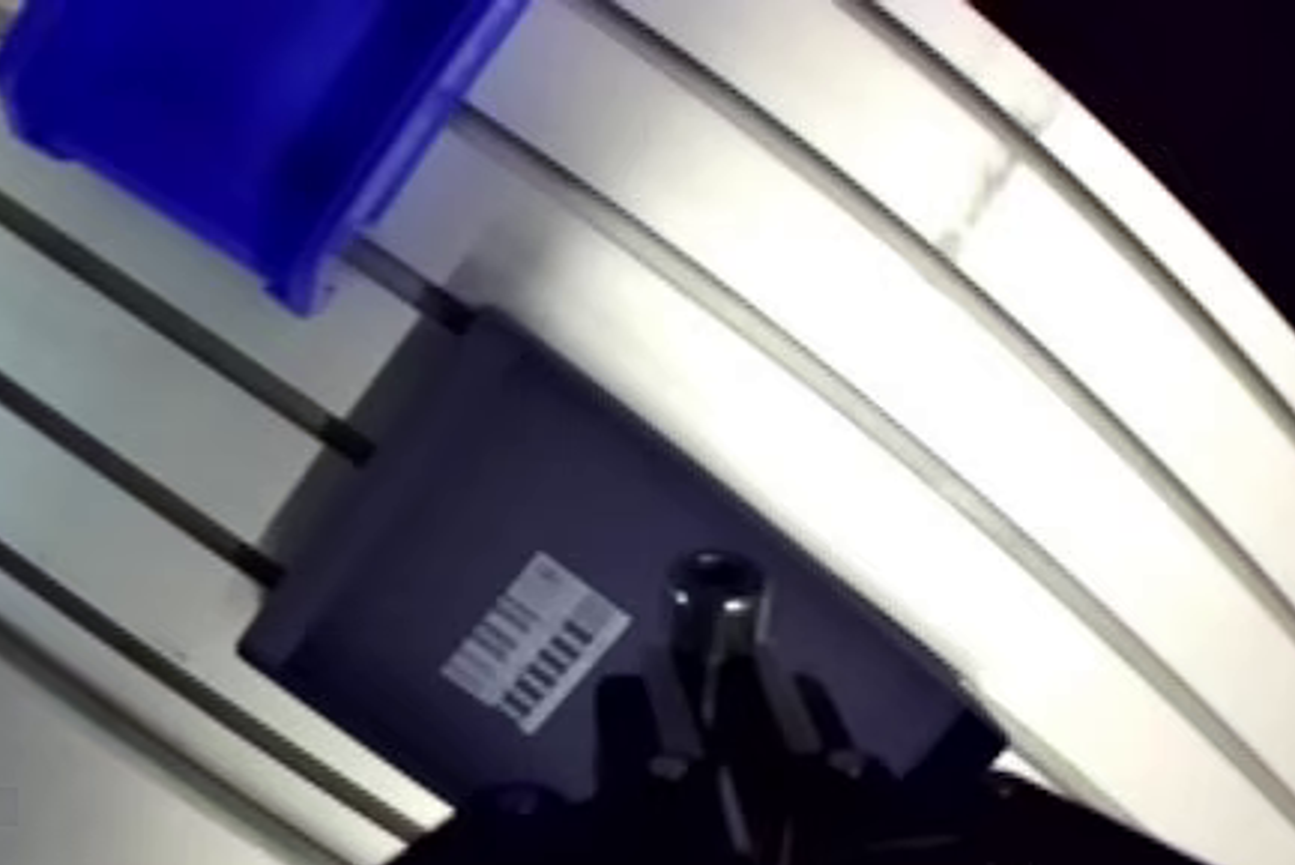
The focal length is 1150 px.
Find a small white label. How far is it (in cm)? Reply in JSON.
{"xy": [548, 630], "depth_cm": 35.4}
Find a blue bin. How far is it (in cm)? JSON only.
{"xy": [255, 112], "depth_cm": 31.3}
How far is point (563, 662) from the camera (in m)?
0.357
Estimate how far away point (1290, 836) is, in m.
0.377
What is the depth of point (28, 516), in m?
0.355
